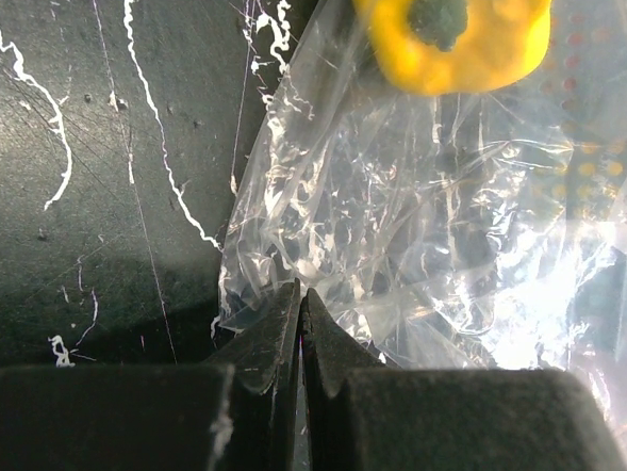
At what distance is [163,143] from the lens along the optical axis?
113mm

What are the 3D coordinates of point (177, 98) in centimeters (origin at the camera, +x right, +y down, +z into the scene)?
(-3.8, -3.8, 11.5)

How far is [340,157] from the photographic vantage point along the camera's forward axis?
171 millimetres

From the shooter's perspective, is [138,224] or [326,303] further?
[326,303]

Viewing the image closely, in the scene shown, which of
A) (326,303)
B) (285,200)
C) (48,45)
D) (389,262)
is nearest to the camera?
(48,45)

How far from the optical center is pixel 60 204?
9.5cm

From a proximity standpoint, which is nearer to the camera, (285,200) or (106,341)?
(106,341)

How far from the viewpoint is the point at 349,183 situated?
0.177 metres

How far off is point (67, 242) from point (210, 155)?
4.7 centimetres

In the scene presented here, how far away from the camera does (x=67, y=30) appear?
93mm

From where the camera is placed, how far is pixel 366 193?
186 mm

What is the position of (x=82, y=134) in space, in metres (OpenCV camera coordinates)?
(-0.055, -0.024, 0.097)

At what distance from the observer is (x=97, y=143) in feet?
0.327

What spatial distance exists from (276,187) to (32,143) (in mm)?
75

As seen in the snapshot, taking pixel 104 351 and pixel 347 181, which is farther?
pixel 347 181

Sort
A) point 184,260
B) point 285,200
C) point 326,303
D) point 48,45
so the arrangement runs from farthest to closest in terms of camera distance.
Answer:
point 326,303 → point 285,200 → point 184,260 → point 48,45

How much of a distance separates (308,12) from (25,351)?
137 mm

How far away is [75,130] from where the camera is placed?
0.096 meters

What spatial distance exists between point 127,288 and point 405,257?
141 mm

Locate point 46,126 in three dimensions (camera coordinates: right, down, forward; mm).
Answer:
(-60, -24, 91)

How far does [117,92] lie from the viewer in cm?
10.2

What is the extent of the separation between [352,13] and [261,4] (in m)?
0.044
